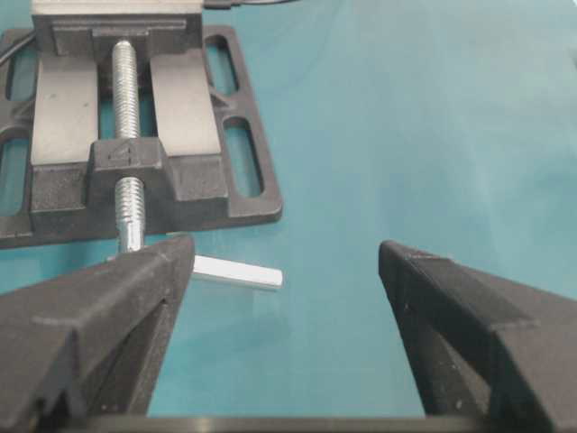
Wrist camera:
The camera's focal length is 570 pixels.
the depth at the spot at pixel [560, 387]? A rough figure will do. 9 centimeters
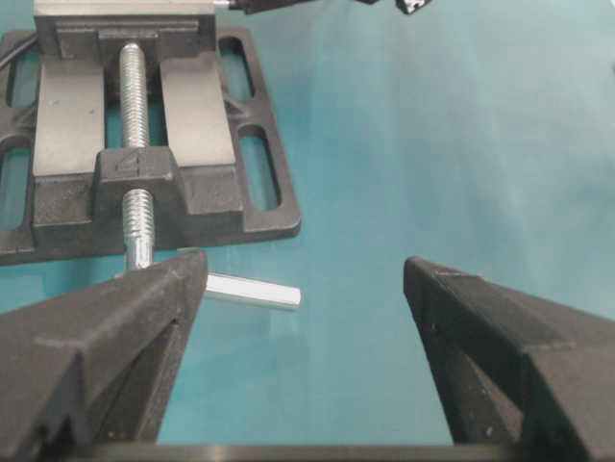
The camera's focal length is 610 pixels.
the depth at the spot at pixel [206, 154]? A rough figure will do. 33 centimeters
